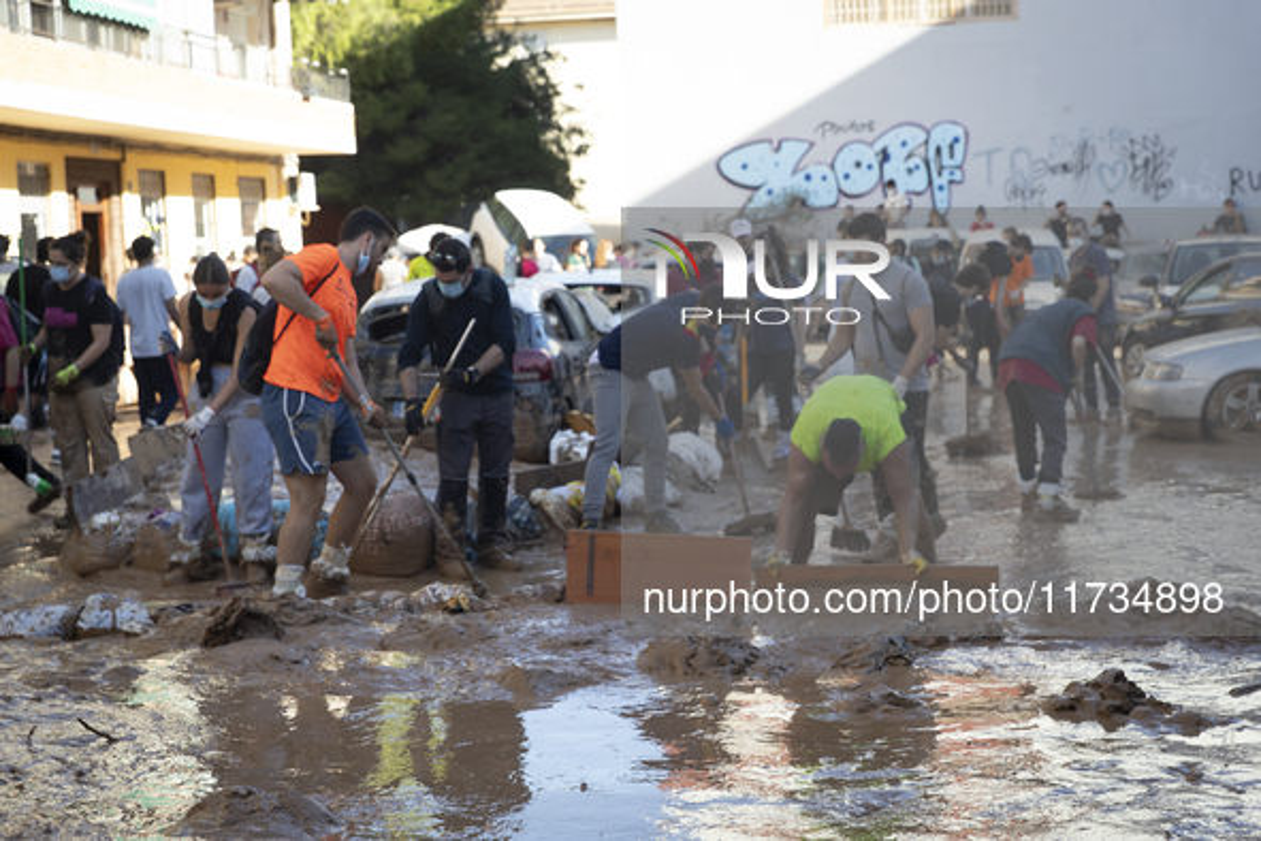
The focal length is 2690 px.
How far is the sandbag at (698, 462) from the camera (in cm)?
1271.9
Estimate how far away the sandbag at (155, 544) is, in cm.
1547.7
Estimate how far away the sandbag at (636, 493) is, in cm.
1352.3
